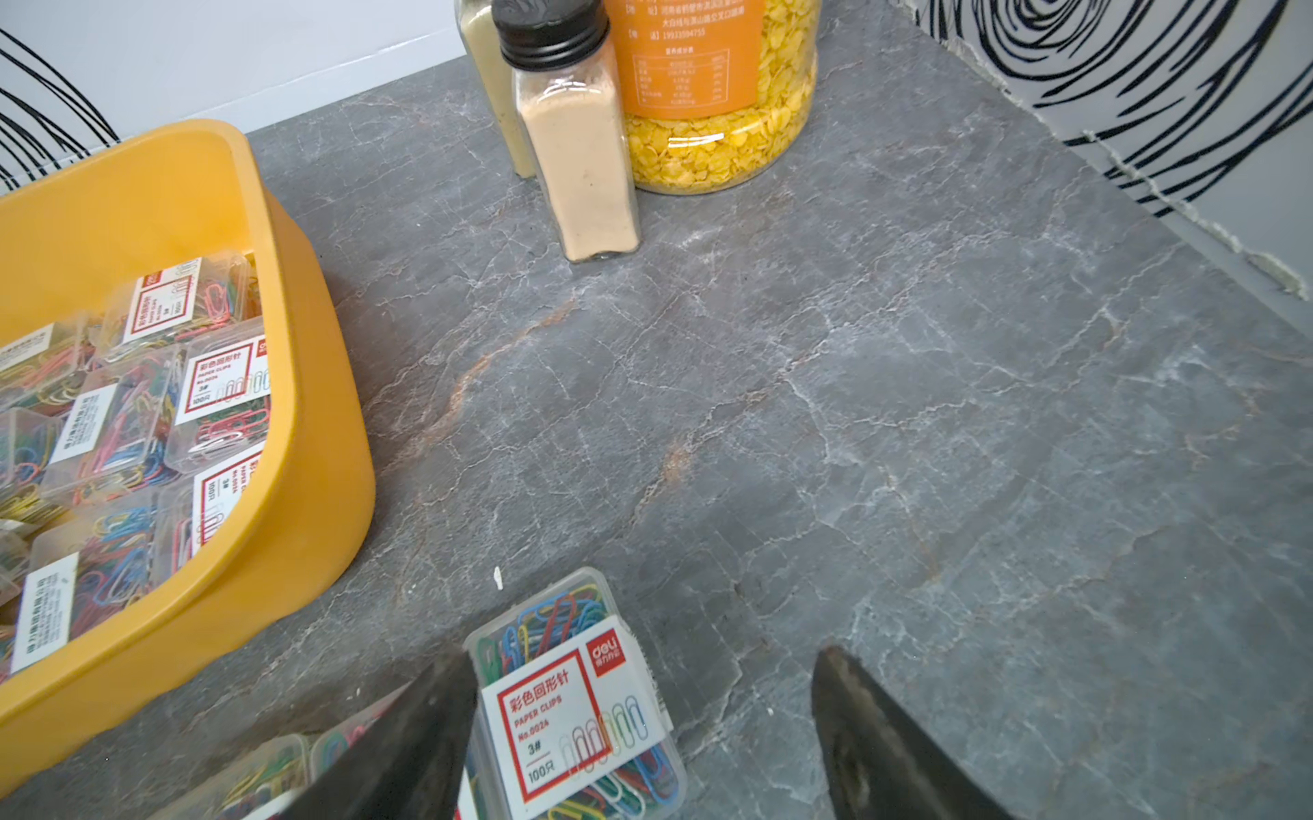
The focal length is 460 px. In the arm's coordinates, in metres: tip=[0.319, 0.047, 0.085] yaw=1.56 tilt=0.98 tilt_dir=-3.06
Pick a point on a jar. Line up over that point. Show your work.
Jar: pixel (713, 121)
Going straight down, the gripper lands at: (673, 677)
Gap right in the picture ≈ 0.029 m
Gap up in the picture ≈ 0.222 m
Picture right, in the arm's axes = (cos(yaw), sin(yaw)) = (cos(1.56), sin(1.56)) = (0.011, 1.000)
Picture up, in the arm's axes = (-sin(yaw), cos(yaw)) = (-1.000, 0.011)
Move = gap right × picture right + gap up × picture up = 0.029 × (0.011, 1.000) + 0.222 × (-1.000, 0.011) = (-0.222, 0.031) m
Goal = tip + move = (0.319, 0.047) + (-0.222, 0.031) = (0.097, 0.078) m
Length of the move = √((-0.222)² + 0.031²) = 0.224 m
Lined up to begin with (within 0.02 m)? 0.224 ≥ 0.02, so no
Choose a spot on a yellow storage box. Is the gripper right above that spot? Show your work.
Yellow storage box: pixel (161, 200)
Going straight down, the gripper lands at: (673, 677)
Gap right in the picture ≈ -0.261 m
Gap up in the picture ≈ 0.203 m
Picture right, in the arm's axes = (cos(yaw), sin(yaw)) = (cos(1.56), sin(1.56)) = (0.011, 1.000)
Picture up, in the arm's axes = (-sin(yaw), cos(yaw)) = (-1.000, 0.011)
Move = gap right × picture right + gap up × picture up = -0.261 × (0.011, 1.000) + 0.203 × (-1.000, 0.011) = (-0.206, -0.259) m
Goal = tip + move = (0.319, 0.047) + (-0.206, -0.259) = (0.113, -0.212) m
Length of the move = √((-0.206)² + (-0.259)²) = 0.331 m
Lined up (within 0.02 m)? 0.331 ≥ 0.02, so no
